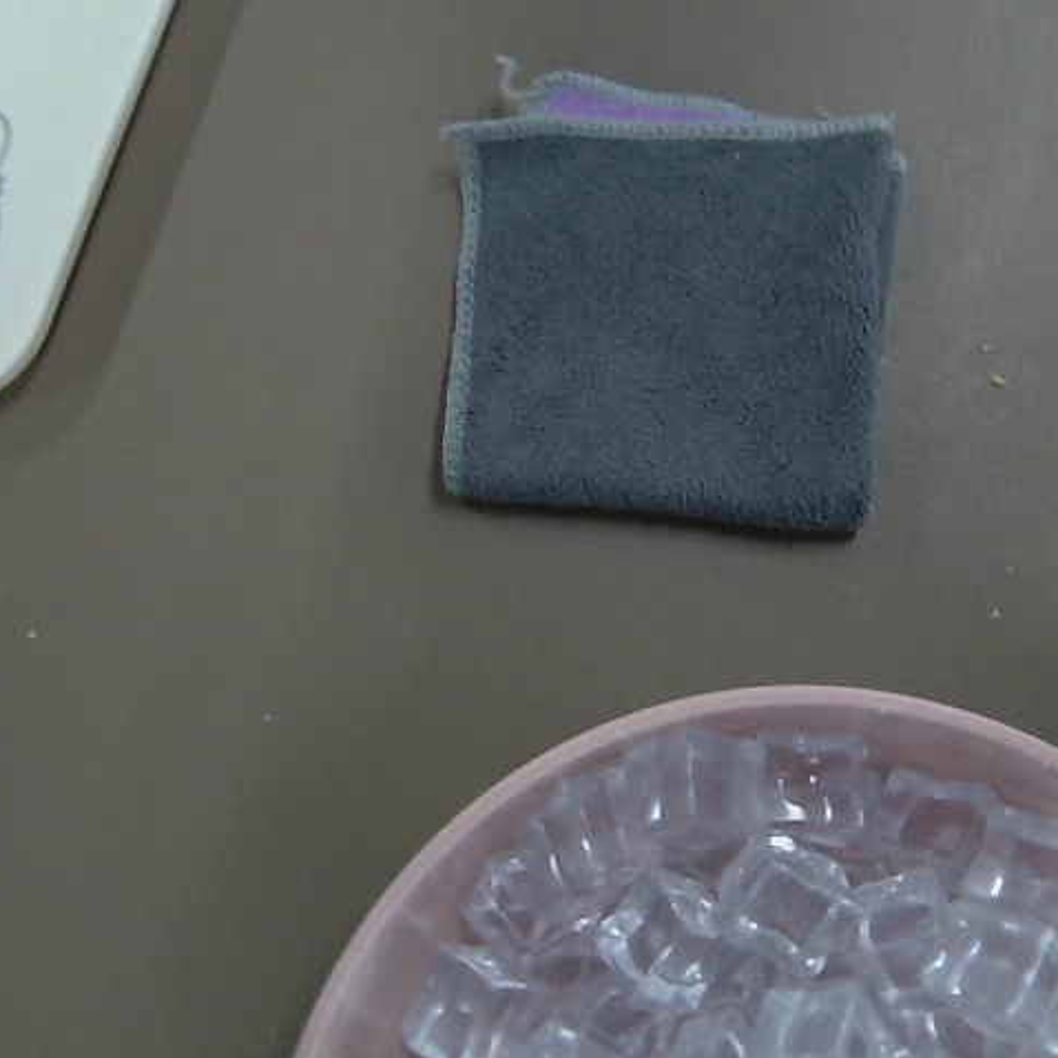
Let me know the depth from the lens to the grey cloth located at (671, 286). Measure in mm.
300 millimetres

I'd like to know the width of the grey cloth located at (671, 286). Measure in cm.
12.2 centimetres

